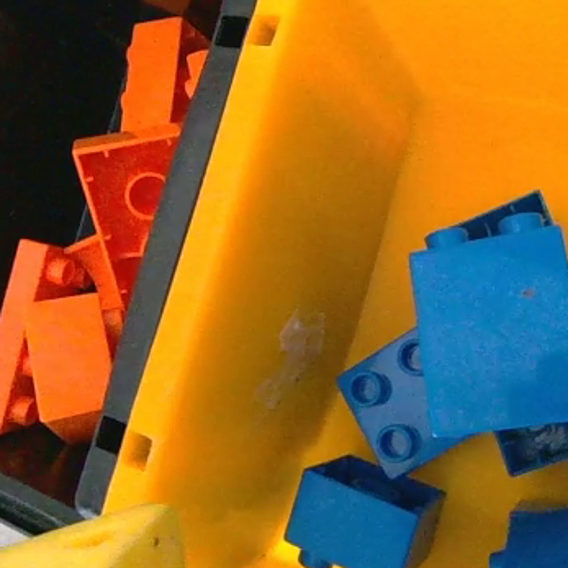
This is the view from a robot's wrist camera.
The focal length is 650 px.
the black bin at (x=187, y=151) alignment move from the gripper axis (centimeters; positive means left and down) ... 4.2, -4.0
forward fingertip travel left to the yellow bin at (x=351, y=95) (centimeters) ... 9.1
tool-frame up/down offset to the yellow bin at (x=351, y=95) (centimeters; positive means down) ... -4.7
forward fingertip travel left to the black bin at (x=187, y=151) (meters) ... 0.067
